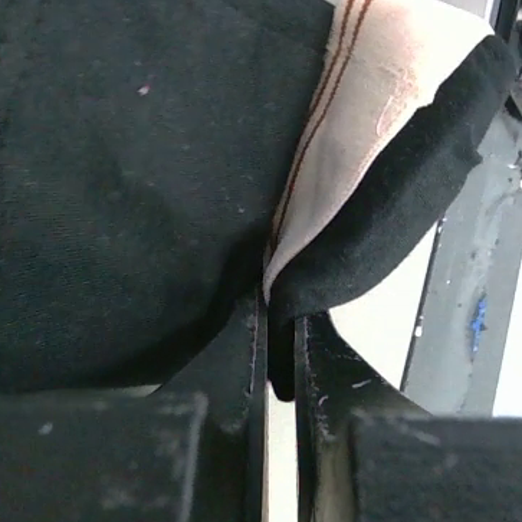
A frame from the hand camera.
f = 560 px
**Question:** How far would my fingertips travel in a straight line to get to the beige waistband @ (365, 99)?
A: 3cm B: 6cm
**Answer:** B: 6cm

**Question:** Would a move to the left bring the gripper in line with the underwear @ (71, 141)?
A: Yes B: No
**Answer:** A: Yes

